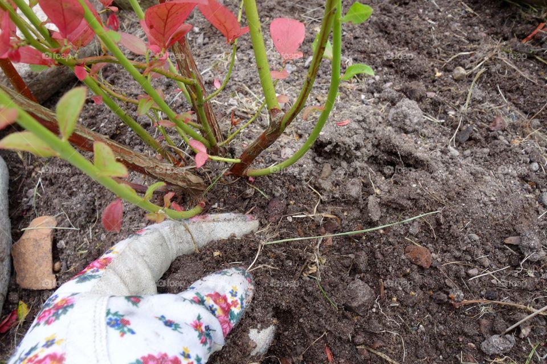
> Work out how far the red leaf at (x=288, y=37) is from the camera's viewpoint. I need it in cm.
39.4 cm
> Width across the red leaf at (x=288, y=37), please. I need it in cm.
3.1 cm
